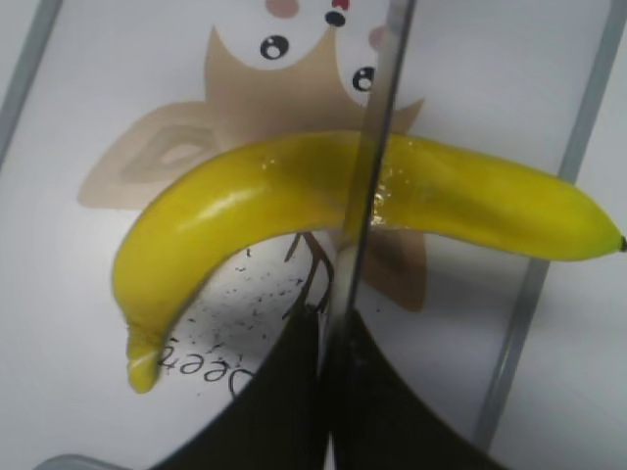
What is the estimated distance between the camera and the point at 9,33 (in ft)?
0.58

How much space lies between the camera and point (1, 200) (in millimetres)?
181

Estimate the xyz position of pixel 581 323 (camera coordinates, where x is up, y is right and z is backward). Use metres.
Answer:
(-0.042, 0.108, -0.198)

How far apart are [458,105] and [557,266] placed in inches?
3.02

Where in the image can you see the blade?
(377, 117)

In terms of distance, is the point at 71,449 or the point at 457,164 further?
the point at 71,449

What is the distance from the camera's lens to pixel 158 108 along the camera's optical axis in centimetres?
18.1

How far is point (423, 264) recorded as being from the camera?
0.19 meters

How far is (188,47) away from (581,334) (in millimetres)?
192

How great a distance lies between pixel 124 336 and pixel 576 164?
0.19 m

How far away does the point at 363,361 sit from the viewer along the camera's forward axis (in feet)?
0.30

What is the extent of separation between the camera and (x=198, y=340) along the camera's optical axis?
0.19m

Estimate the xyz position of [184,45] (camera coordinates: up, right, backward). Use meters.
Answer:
(0.065, -0.049, -0.180)

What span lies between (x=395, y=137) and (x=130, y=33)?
0.344 feet

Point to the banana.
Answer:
(244,211)

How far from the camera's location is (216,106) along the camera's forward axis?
7.15 inches

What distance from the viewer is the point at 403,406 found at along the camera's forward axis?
0.252 feet

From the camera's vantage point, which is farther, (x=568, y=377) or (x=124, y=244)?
(x=568, y=377)

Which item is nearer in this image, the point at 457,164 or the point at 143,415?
the point at 457,164
